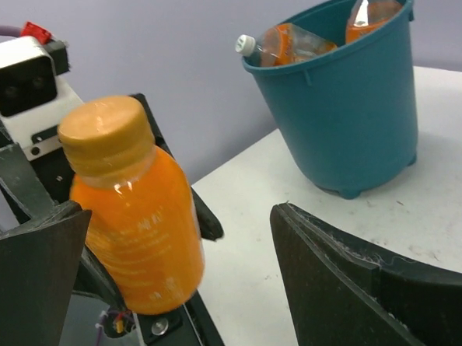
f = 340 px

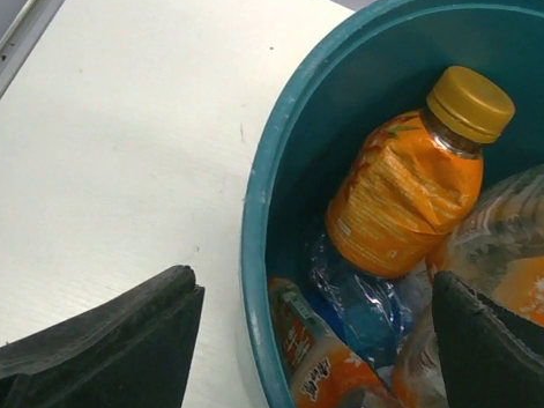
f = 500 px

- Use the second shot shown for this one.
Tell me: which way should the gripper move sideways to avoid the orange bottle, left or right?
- left
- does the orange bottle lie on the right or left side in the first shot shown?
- left
